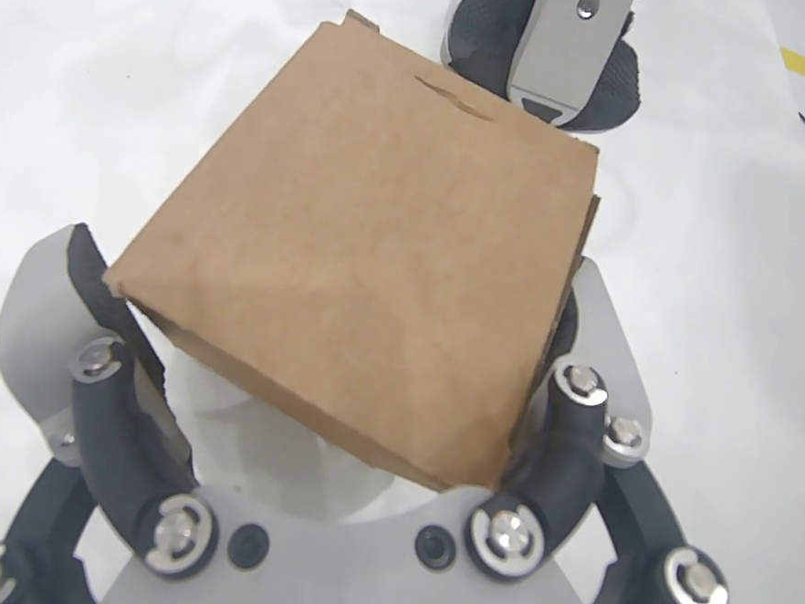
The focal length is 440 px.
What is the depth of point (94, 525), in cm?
12.5
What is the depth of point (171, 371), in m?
0.145
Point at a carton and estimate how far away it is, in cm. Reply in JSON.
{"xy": [358, 244], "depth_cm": 9.3}
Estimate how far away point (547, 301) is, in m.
0.099
